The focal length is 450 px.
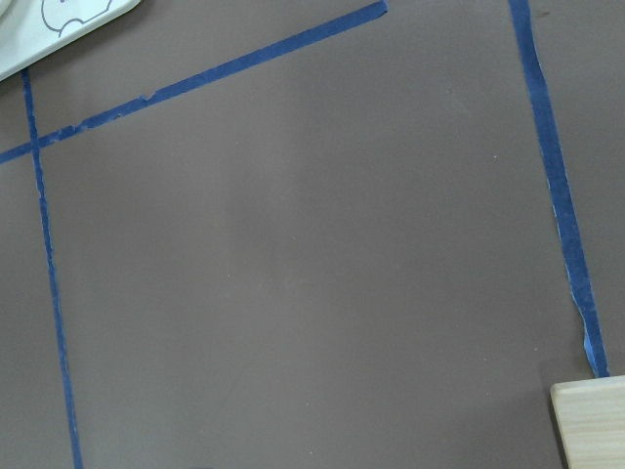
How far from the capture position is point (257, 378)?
31.9cm

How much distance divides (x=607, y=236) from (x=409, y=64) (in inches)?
5.88

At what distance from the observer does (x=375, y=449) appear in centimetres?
28.7

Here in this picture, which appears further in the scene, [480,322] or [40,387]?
[40,387]

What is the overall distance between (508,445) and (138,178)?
1.040 ft

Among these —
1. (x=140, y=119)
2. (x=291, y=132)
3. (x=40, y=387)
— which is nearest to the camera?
(x=291, y=132)

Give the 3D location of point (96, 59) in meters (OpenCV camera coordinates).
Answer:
(-0.182, -0.145, 0.377)

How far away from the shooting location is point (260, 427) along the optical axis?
318 millimetres

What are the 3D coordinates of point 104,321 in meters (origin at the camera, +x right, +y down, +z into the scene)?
(-0.172, 0.073, 0.372)

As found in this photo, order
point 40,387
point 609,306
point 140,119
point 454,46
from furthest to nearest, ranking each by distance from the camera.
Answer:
point 40,387, point 140,119, point 454,46, point 609,306

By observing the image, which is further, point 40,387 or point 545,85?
point 40,387

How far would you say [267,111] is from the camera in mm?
317

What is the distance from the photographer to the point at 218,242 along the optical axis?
1.089 feet

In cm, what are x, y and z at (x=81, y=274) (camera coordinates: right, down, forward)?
(-19.6, 3.5, 38.2)

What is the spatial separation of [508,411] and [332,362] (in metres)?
0.108

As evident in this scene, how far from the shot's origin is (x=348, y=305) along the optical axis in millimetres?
294

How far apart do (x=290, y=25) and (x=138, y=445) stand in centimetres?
33.8

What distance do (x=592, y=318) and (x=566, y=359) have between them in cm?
2.6

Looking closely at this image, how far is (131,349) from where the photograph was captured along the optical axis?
0.361m

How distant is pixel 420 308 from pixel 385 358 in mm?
39

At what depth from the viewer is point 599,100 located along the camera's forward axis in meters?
0.241

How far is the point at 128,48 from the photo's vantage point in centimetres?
36.4
